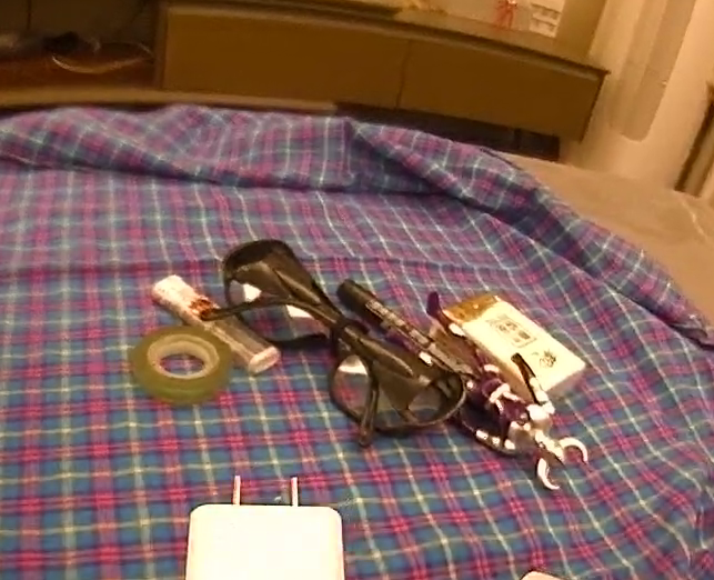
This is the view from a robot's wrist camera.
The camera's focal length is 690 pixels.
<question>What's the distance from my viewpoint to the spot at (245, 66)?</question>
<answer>Roughly 149 centimeters.</answer>
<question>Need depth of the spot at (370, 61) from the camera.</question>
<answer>Estimated at 157 centimeters.</answer>
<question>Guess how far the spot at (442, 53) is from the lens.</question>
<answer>Its depth is about 161 centimeters.</answer>
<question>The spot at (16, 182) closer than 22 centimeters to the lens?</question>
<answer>Nope.</answer>
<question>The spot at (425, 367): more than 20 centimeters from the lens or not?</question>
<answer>Yep.</answer>
